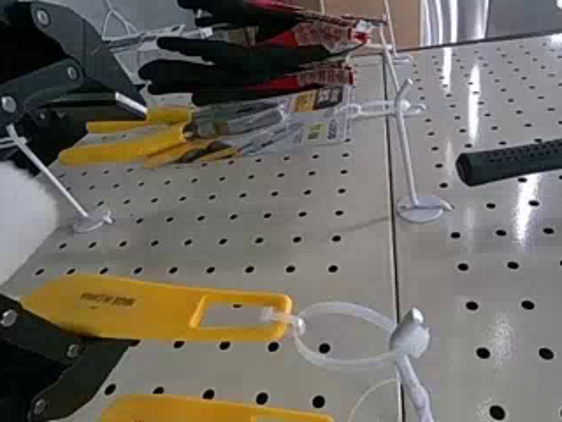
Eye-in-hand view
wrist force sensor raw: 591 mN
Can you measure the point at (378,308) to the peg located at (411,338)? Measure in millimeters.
119
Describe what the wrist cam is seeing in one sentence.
A perforated metal panel with hooks holding packaged yellow-handled tools, gloves and a yellow plastic piece on a zip-tie loop, with black gripper parts at the left edge.
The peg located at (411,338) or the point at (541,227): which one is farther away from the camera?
point at (541,227)
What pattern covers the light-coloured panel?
Rows of small dark round holes
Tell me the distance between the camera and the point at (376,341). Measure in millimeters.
204
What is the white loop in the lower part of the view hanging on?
A white metal hook
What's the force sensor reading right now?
591 mN
